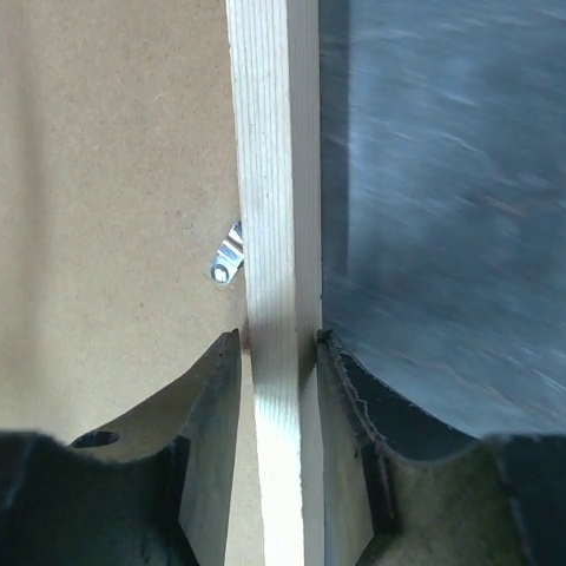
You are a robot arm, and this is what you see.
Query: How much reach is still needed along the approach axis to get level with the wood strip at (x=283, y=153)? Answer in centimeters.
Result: 1.7 cm
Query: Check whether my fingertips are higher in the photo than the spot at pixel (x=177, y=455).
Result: yes
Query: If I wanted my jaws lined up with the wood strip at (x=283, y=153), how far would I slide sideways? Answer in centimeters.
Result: 0.2 cm right
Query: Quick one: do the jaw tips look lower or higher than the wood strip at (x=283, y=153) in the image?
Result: lower
